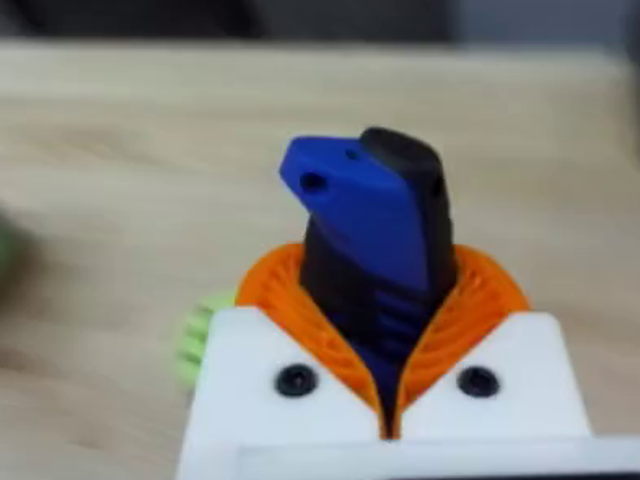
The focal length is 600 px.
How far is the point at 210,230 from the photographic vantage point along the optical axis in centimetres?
58.8

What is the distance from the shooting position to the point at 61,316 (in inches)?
22.28

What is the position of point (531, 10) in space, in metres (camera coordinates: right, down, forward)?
(0.545, -0.593, 1.471)

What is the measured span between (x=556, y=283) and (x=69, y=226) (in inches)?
18.67

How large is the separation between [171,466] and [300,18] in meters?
2.004

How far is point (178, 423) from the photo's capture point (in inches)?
19.03

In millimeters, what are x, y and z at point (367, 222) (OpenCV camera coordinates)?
(13, -5, 156)

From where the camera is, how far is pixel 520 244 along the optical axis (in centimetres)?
50.7

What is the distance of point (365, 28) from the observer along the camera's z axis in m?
2.105

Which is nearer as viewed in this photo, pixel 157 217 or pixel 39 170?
pixel 157 217

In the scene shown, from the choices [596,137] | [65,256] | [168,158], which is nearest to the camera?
[596,137]

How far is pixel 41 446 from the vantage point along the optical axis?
498mm

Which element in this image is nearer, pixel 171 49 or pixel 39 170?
pixel 39 170

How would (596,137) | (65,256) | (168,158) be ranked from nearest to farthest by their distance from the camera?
1. (596,137)
2. (65,256)
3. (168,158)

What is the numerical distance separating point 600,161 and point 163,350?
42.9 cm

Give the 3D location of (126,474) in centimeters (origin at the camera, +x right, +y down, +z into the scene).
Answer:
(-14.4, 17.6, 47.0)

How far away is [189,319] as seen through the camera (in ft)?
1.751

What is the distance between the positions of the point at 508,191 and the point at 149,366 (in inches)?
13.91

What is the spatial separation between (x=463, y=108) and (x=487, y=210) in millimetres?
136

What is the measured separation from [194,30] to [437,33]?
983 millimetres

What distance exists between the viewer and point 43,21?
1134mm

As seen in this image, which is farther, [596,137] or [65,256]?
[65,256]

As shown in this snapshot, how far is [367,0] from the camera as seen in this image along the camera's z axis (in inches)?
86.16
